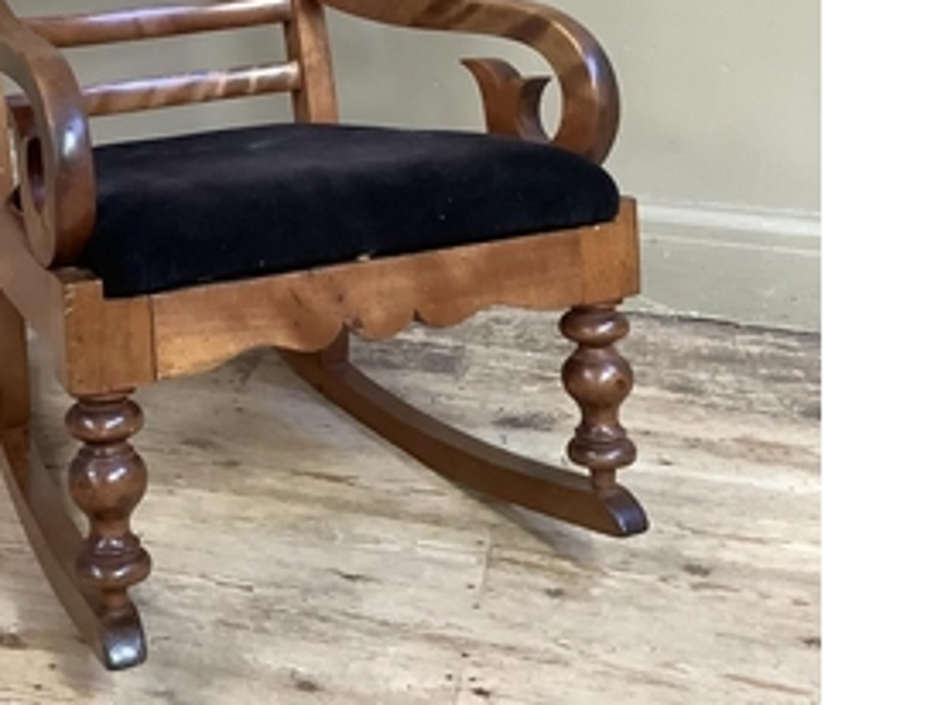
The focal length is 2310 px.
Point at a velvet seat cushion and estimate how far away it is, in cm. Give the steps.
Position in the image: (319, 200)
Edges: (100, 213), (607, 179)
Apparent size = sqrt((607 - 100)^2 + (213 - 179)^2) = 508 px
Physical size ≈ 42.7 cm
Distance from the camera = focal length * physical size / apparent size = 2310 * 42.7 / 508 = 194.2 cm
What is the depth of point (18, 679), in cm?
193.1
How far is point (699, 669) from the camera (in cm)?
192.3
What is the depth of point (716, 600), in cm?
201.5
